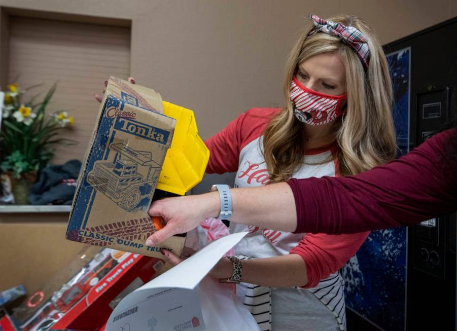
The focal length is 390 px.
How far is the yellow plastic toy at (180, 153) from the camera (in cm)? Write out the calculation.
Opposite edges: (186, 108), (181, 195)
Actual span ≈ 19.3 cm
Apparent span = √((186 − 181)² + (195 − 108)²) = 87 px
Depth = focal length × actual span ÷ apparent span = 390 × 19.3 ÷ 87 = 86.5 cm
